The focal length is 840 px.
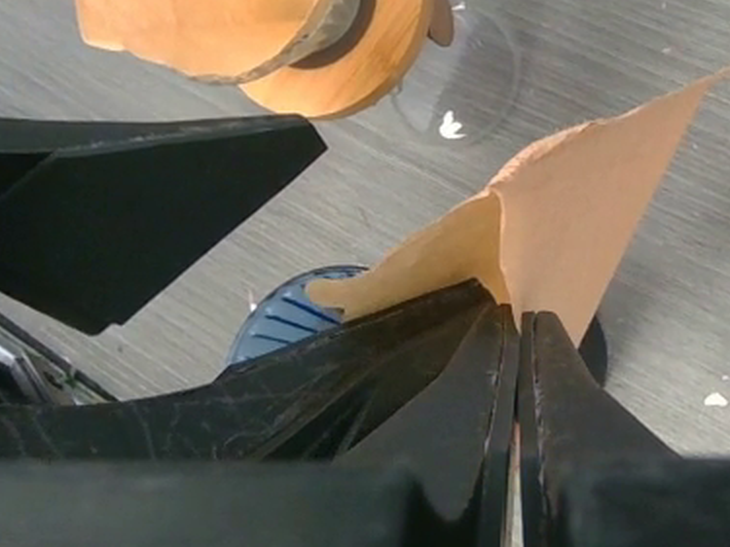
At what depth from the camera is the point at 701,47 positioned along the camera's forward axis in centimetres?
41.2

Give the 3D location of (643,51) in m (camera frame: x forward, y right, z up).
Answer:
(0.428, 0.149, 0.119)

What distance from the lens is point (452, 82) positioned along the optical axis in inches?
18.94

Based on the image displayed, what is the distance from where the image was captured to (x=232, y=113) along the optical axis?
1.817 ft

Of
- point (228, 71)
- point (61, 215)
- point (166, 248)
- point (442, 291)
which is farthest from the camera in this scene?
point (228, 71)

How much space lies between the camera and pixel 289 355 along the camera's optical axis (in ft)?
0.53

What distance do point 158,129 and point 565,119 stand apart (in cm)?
29.2

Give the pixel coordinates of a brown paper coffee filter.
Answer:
(575, 207)

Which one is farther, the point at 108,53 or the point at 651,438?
the point at 108,53

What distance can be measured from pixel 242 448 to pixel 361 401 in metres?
0.03

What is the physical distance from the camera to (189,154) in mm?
209

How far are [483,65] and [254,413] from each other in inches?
14.34

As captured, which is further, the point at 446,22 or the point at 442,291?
the point at 446,22

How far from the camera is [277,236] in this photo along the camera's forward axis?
0.54 m

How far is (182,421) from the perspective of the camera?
0.14 m

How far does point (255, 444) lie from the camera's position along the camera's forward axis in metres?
0.14

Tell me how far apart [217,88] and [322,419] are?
440 millimetres

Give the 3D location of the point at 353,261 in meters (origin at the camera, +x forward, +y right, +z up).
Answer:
(0.511, -0.004, 0.007)
